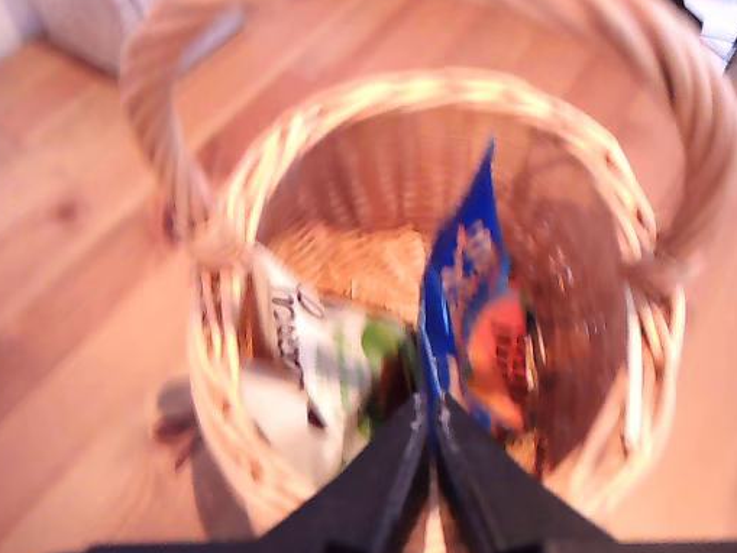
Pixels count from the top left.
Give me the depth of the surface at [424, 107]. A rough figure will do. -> About 30 cm.
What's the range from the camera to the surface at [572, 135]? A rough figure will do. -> About 28 cm.
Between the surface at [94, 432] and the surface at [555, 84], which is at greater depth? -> The surface at [555, 84].
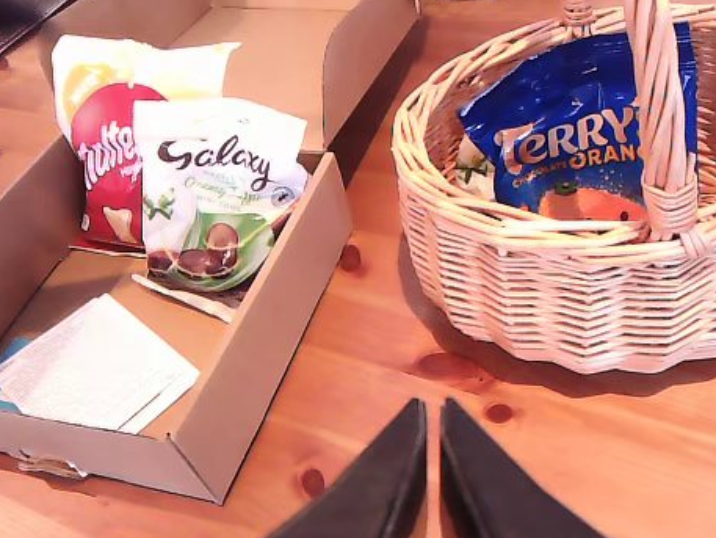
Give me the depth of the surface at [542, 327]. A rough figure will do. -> About 32 cm.
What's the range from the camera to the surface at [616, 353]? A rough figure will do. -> About 32 cm.
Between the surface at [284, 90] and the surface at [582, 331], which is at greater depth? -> The surface at [284, 90].
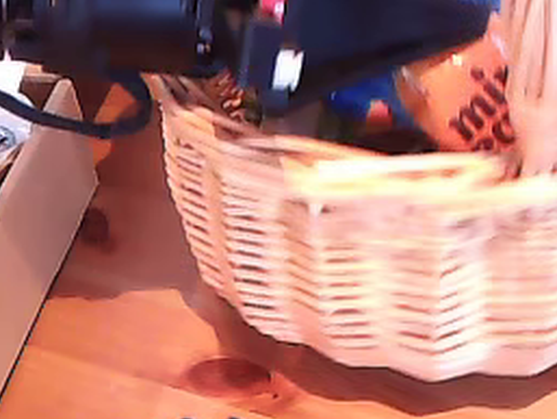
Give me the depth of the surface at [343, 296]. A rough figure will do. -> About 32 cm.
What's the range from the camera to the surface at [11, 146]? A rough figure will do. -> About 41 cm.
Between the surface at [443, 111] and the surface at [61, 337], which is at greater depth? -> The surface at [61, 337].
